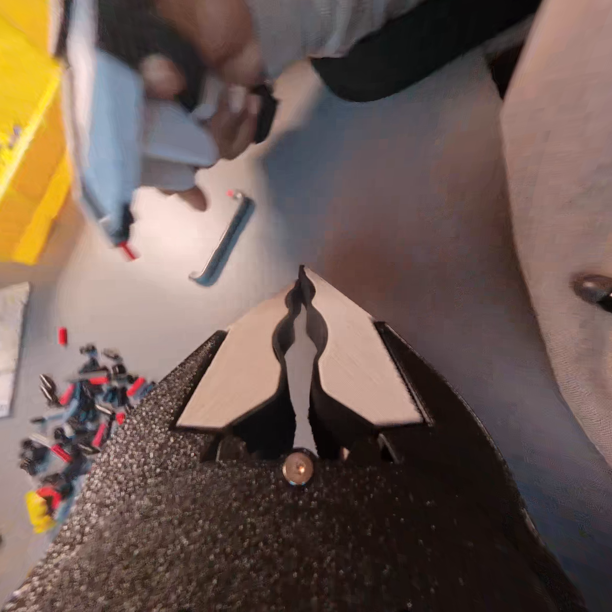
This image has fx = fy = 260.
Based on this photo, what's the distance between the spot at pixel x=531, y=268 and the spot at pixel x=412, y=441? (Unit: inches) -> 5.0 inches
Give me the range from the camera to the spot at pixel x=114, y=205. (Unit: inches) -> 4.1 inches
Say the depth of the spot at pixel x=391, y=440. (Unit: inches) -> 2.4 inches
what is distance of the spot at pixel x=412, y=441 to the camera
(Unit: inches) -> 2.4 inches
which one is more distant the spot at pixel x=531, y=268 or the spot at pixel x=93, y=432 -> The spot at pixel x=93, y=432
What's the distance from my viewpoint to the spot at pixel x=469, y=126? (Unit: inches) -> 7.4 inches
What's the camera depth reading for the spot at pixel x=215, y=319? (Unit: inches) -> 7.9 inches
